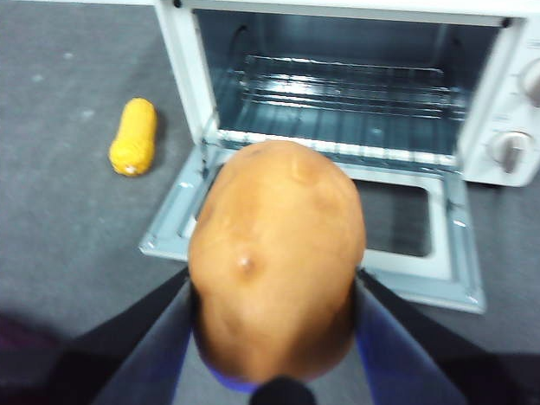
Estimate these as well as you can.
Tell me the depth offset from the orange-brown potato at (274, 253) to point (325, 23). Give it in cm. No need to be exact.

41 centimetres.

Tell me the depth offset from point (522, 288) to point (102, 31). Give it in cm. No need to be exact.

36 centimetres.

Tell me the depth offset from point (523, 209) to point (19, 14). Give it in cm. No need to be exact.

37 centimetres.

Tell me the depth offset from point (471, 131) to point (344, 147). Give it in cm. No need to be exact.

5 centimetres.

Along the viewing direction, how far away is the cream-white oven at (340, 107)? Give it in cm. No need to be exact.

50 centimetres.

